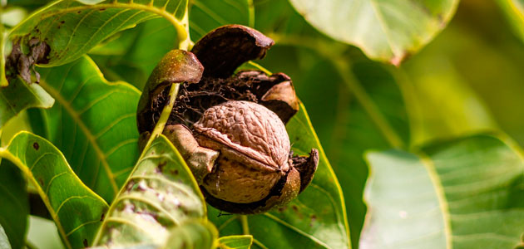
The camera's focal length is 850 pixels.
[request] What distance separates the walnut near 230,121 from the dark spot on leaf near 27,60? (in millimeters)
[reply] Roughly 76 millimeters.
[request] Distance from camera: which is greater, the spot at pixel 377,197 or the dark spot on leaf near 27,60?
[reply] Farther: the spot at pixel 377,197
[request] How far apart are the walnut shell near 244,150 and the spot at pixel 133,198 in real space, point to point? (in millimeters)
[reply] Estimated: 40 millimeters.
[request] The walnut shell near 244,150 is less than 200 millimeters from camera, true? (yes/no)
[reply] no
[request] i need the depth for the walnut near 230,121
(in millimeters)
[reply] Roughly 288 millimeters.
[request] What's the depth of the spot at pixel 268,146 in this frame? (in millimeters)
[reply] It's about 285 millimeters away.
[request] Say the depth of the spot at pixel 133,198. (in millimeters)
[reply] Maybe 267 millimeters.
